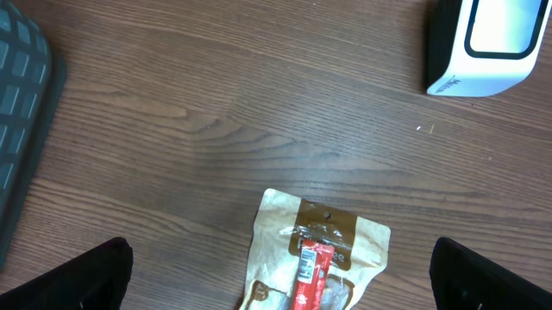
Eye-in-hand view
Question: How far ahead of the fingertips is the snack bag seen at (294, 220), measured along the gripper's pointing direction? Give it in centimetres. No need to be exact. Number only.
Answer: 18

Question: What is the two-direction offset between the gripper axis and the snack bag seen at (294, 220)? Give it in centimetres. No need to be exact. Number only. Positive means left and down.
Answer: -2, 13

